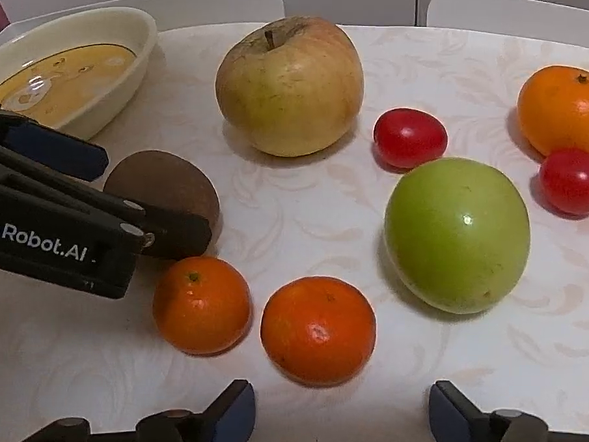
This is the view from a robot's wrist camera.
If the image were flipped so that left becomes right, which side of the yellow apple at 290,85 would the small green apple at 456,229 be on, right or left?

left

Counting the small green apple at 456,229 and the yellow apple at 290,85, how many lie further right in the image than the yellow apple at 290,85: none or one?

one

